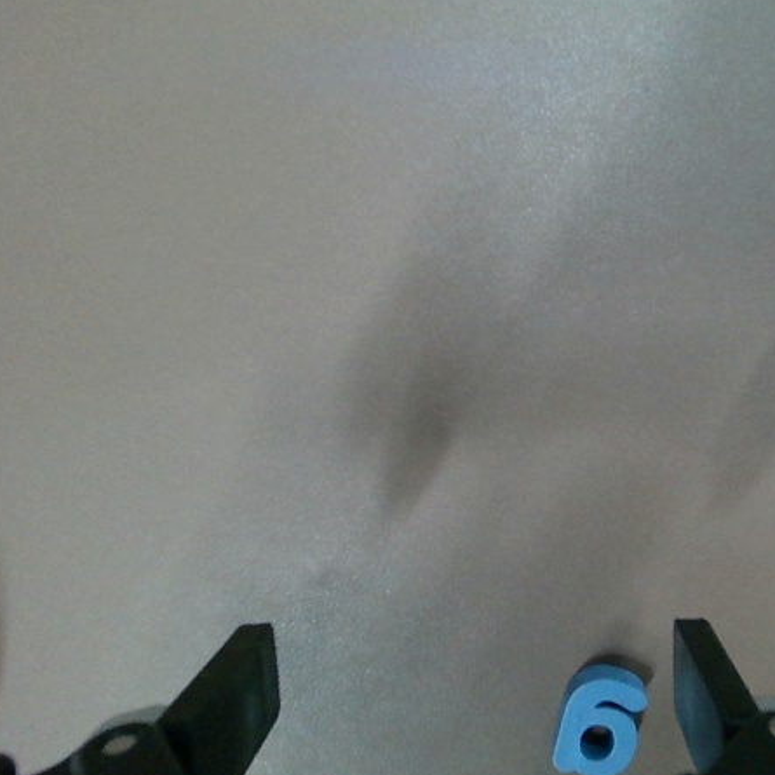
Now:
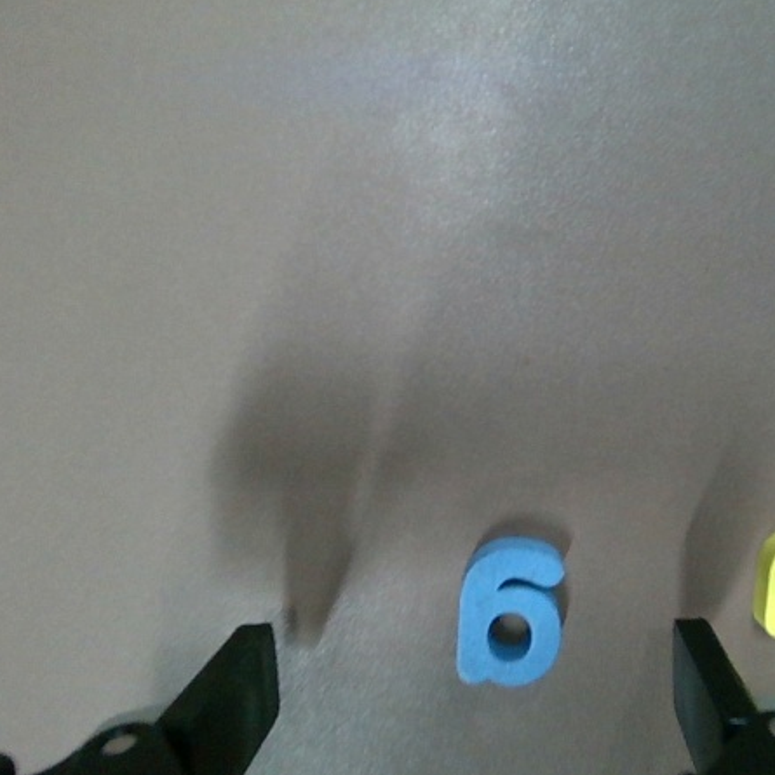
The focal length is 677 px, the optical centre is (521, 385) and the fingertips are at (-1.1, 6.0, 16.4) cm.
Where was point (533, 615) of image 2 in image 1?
[618, 730]
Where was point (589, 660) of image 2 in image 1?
[651, 766]
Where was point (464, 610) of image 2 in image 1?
[566, 718]
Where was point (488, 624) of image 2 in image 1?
[583, 730]
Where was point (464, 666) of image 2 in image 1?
[558, 758]
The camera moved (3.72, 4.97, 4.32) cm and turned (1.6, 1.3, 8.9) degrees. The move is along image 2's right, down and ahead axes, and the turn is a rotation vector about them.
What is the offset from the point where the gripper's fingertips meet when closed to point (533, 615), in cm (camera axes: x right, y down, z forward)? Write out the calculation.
Match in image 1: (618, 730)
Lens distortion: small
With the camera's turn undone = (618, 730) rotated by (-1.6, -1.3, -8.9) degrees = (658, 734)
Disparity in x = 658 - 533 = 125 px
Pixels from centre = 658 - 521 = 137 px
Depth = (focal length * move right - pixels from centre * move ahead) / disparity = (677 * 3.72 - 137 * 4.32) / 125 = (2518.44 - 591.84) / 125 = 1926.6 / 125 = 15.4 cm
Right of the camera = (x - centre x) * depth / focal length = (533 - 521) * 15.4 / 677 = 0.3 cm
Down from the camera = (y - centre y) * depth / focal length = (615 - 385) * 15.4 / 677 = 5.2 cm
From the fingertips = (right, down, depth) - fingertips = (0.3, 5.2, 15.4) - (-1.1, 6.0, 16.4) = (1.4, -0.8, -1.0) cm
If I closed now, would that point be between the fingertips? yes
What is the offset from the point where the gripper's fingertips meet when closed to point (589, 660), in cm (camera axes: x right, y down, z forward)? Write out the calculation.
Match in image 1: (651, 766)
Lens distortion: small
With the camera's turn undone = (651, 766) rotated by (-1.6, -1.3, -8.9) degrees = (696, 765)
Disparity in x = 696 - 589 = 107 px
Pixels from centre = 696 - 521 = 175 px
Depth = (focal length * move right - pixels from centre * move ahead) / disparity = (677 * 3.72 - 175 * 4.32) / 107 = (2518.44 - 756) / 107 = 1762.44 / 107 = 16.5 cm
Right of the camera = (x - centre x) * depth / focal length = (589 - 521) * 16.5 / 677 = 1.7 cm
Down from the camera = (y - centre y) * depth / focal length = (660 - 385) * 16.5 / 677 = 6.7 cm
From the fingertips = (right, down, depth) - fingertips = (1.7, 6.7, 16.5) - (-1.1, 6.0, 16.4) = (2.8, 0.7, 0.1) cm
If I closed now, would that point be between the fingertips? maybe
